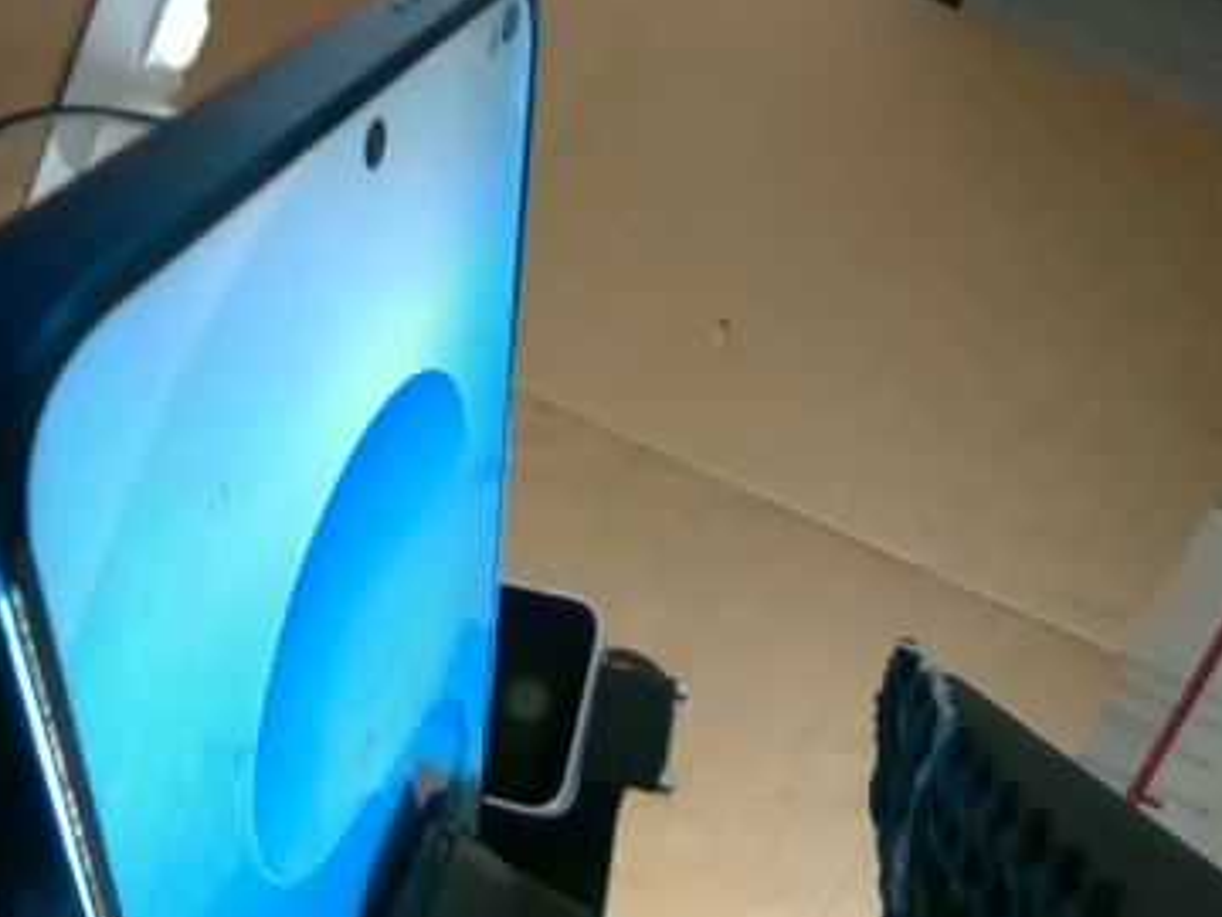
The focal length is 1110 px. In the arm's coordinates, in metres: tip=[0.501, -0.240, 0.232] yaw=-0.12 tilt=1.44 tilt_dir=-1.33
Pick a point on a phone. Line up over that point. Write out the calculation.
Phone: at (184, 416)
Going straight down, the gripper lands at: (344, 656)
Error right in the image ≈ 0.024 m (measured in the arm's xy plane; from this camera angle, the point appears left of the landing spot)
Error up in the image ≈ 0.034 m
Image right, in the arm's axes = (cos(yaw), sin(yaw)) = (cos(-0.12), sin(-0.12)) = (0.993, -0.120)
Image up, in the arm's axes = (-sin(yaw), cos(yaw)) = (0.120, 0.993)
Move = error right × image right + error up × image up = 0.024 × (0.993, -0.120) + 0.034 × (0.120, 0.993) = (0.028, 0.031) m
Goal = tip + move = (0.501, -0.240) + (0.028, 0.031) = (0.529, -0.209) m
Distance to move = √(0.028² + 0.031²) = 0.042 m
Already lined up (within 0.02 m)? 0.042 ≥ 0.02, so no
